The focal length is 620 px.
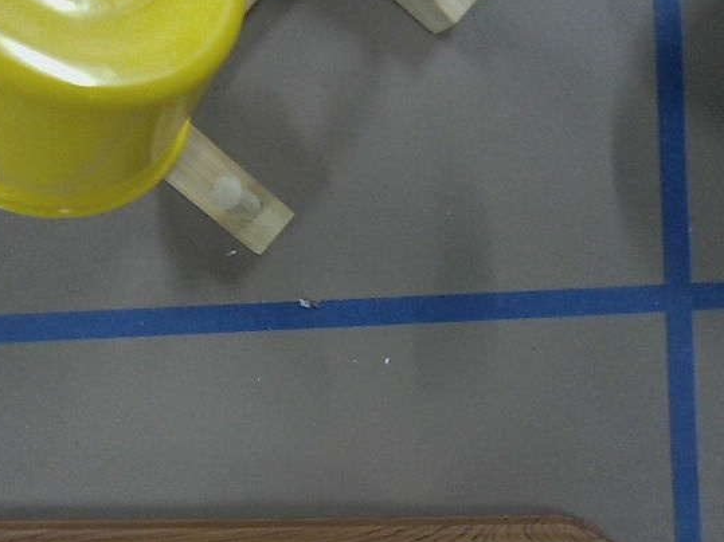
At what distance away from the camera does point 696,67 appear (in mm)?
231

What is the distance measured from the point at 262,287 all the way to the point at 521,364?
9.8 cm

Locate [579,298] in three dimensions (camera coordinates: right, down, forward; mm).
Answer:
(79, 10, 230)

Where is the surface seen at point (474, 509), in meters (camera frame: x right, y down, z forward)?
(0.041, 0.087, 0.228)

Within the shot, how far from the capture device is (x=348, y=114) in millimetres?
223

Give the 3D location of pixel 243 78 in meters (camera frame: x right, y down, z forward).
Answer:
(-0.042, -0.068, 0.220)

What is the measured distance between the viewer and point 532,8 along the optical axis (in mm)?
226

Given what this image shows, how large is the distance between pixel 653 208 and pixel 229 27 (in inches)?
6.74

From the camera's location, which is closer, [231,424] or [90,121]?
[90,121]

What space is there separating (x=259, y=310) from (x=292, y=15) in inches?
4.16

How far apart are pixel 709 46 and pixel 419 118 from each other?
11.1cm

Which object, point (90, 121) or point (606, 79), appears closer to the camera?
point (90, 121)

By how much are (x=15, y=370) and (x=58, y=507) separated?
51mm

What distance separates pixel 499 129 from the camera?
227 millimetres

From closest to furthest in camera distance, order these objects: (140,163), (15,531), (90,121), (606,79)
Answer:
(90,121) → (140,163) → (15,531) → (606,79)

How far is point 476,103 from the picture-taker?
22.6 centimetres

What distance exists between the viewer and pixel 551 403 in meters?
0.229

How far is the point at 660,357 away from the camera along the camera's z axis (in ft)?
0.761

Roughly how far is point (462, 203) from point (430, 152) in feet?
0.071

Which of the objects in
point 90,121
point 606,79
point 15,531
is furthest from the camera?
point 606,79

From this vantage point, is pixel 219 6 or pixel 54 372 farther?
pixel 54 372

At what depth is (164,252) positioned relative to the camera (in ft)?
0.718

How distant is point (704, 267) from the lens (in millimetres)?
233
